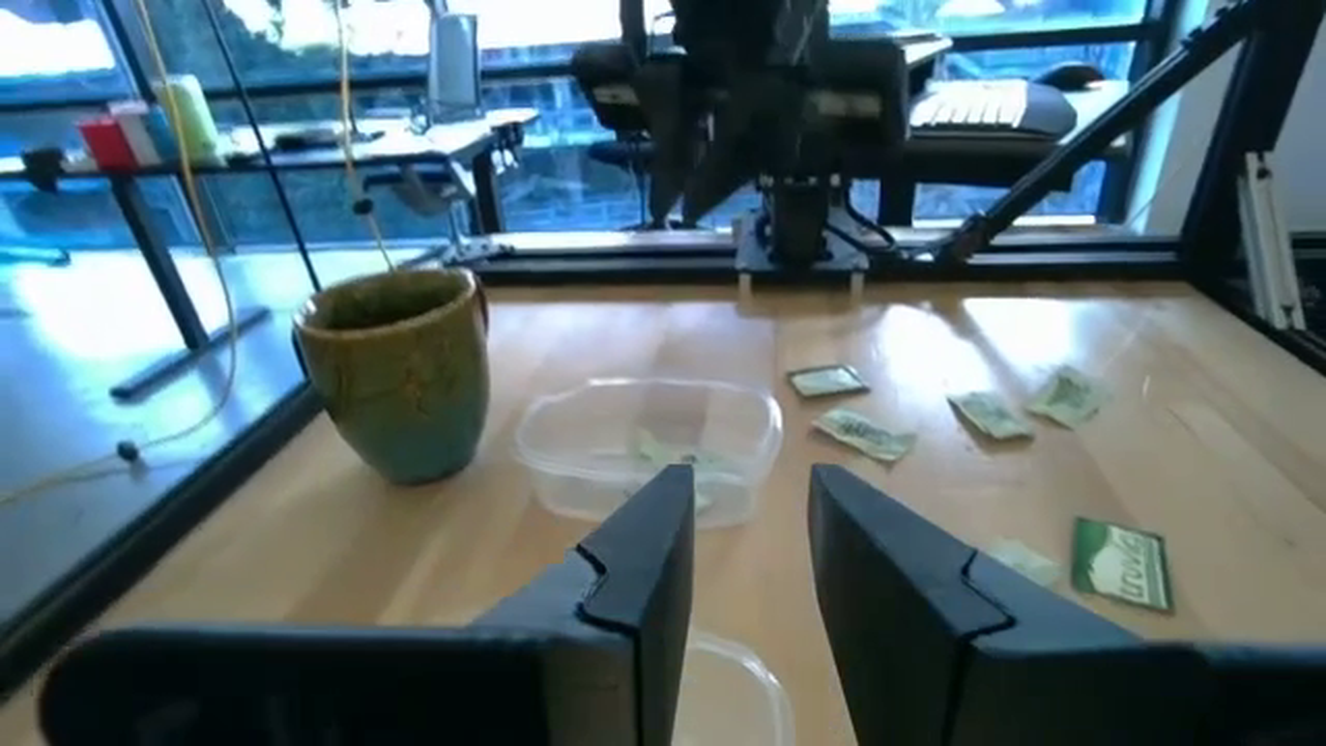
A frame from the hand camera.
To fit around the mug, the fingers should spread 3.8 inches.
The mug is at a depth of 14.4 inches.
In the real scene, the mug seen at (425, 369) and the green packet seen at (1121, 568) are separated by 14.4 inches, point to point.
